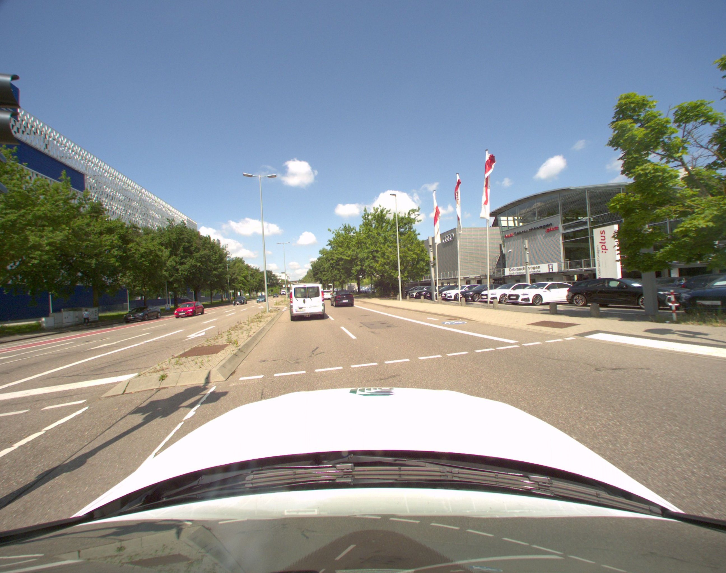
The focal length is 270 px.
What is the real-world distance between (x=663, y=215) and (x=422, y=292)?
2199 cm

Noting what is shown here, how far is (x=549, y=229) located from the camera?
3201 cm

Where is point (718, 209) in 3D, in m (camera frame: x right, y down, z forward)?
(8.00, -1.69, 6.21)

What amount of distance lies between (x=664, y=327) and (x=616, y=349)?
2.97 metres

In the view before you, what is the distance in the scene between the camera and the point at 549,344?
6353mm

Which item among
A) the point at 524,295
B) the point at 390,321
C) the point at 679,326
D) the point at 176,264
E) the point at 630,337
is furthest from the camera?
the point at 176,264

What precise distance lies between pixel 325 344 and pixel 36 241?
76.0 feet

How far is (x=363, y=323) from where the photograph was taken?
1259 cm

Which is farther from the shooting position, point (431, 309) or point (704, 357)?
point (431, 309)

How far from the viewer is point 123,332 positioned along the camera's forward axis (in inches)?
651

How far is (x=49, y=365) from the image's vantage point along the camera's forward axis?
25.8 feet

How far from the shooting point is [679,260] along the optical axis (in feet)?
26.6

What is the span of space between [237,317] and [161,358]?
13064mm

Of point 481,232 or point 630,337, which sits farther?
point 481,232

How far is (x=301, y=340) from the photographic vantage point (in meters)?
8.56

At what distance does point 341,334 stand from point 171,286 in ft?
169

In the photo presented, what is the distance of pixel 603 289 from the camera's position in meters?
13.2

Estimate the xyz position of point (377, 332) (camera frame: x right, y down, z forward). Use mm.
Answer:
(311, 1647, 9431)

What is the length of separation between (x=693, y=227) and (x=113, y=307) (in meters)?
75.2

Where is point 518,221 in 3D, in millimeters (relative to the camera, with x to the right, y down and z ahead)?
(20257, -8469, 36522)

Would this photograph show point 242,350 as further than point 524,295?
No

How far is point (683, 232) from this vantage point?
663 cm

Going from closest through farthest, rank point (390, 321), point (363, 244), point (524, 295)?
point (390, 321), point (524, 295), point (363, 244)
